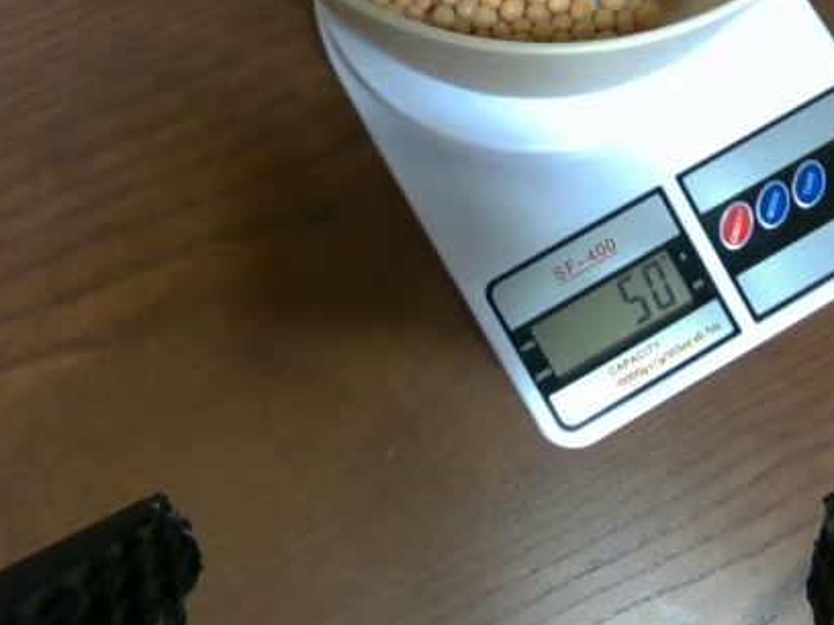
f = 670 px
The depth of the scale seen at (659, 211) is 21.5 cm.
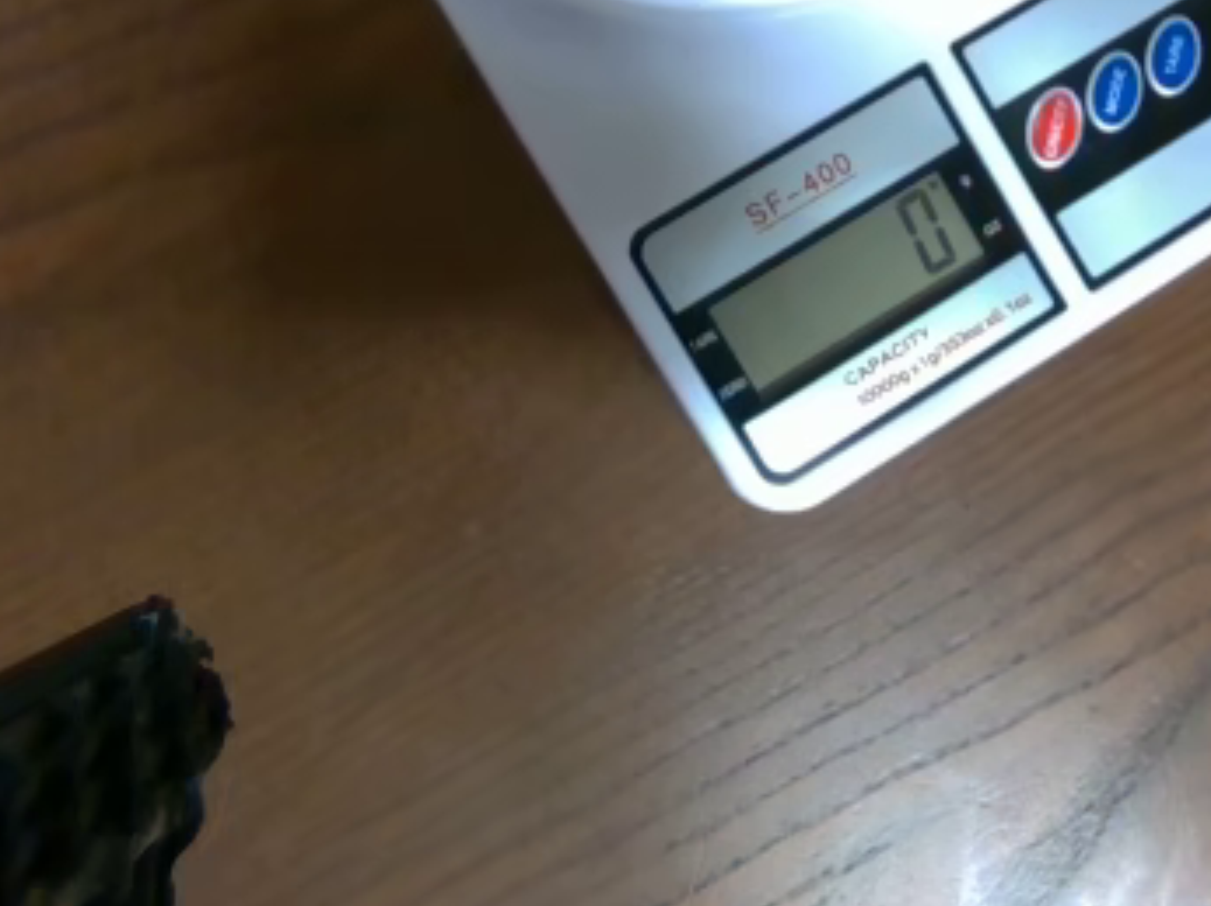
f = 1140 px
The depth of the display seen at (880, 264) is 21.6 cm.
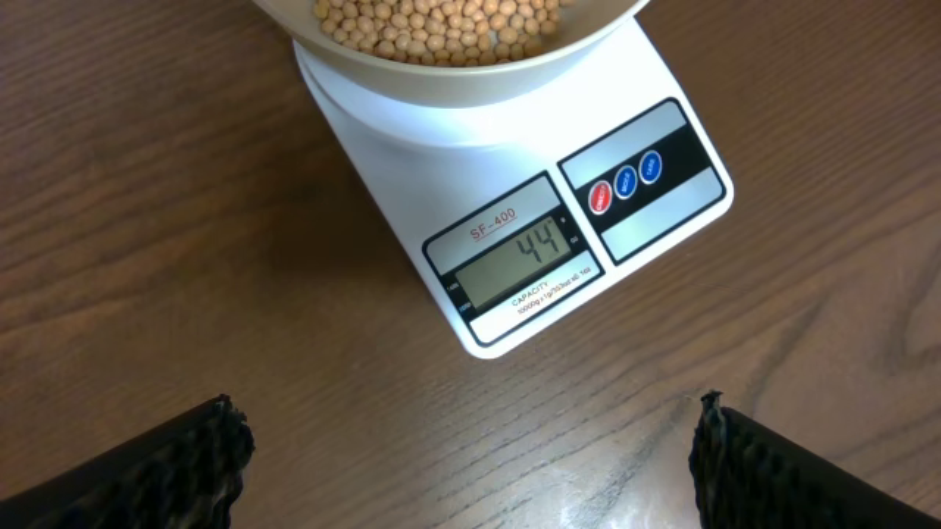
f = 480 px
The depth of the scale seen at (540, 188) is 21.7 cm.
